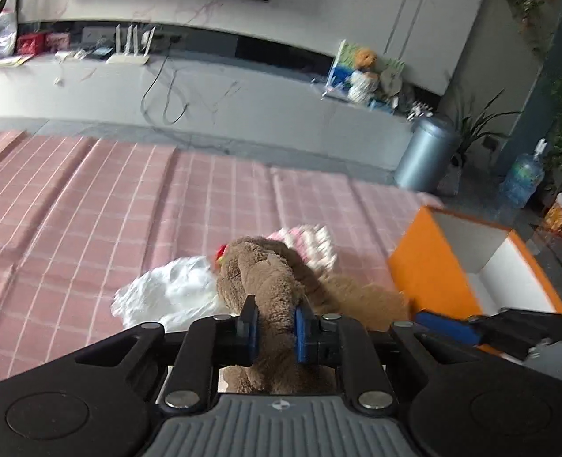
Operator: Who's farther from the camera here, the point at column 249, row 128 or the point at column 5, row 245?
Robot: point at column 249, row 128
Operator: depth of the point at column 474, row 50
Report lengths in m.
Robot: 1.56
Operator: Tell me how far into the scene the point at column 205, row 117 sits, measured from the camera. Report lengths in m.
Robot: 1.47
